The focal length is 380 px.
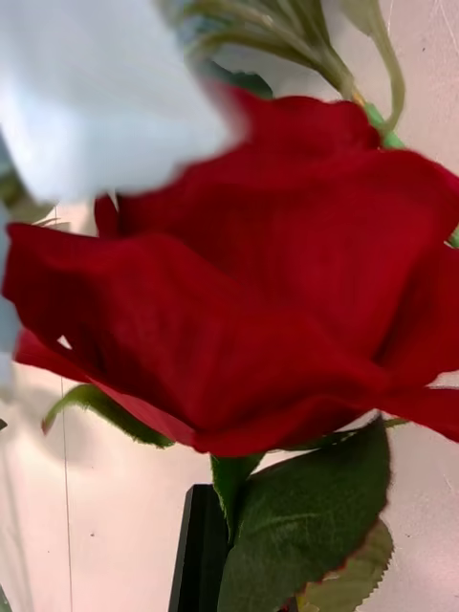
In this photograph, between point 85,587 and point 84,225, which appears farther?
point 85,587

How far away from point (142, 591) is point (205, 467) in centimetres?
7.3

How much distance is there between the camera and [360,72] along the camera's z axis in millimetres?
101

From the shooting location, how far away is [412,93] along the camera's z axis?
0.312 ft

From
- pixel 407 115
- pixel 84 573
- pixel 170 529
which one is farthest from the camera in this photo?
pixel 84 573

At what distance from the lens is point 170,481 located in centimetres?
14.6

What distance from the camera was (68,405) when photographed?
6.69 inches

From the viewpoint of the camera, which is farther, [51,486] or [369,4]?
[51,486]

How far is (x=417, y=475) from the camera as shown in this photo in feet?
0.338

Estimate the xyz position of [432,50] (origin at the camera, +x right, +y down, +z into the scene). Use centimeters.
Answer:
(5.2, -6.4, 9.2)

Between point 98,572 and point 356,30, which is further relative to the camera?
point 98,572

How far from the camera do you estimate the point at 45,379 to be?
17.7 cm

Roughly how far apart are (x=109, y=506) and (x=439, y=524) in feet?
0.423

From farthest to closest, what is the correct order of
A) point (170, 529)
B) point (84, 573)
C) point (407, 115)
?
point (84, 573), point (170, 529), point (407, 115)

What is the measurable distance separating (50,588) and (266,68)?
25.0 cm

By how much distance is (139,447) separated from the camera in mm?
152

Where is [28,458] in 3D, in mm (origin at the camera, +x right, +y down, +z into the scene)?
(-100, 77, 190)

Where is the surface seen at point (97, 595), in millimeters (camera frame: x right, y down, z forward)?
(-60, 135, 174)

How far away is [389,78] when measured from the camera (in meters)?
0.098

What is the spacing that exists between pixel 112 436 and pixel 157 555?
2.03 inches

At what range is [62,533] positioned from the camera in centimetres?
18.2

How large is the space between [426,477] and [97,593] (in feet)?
0.529

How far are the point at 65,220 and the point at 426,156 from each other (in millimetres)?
132
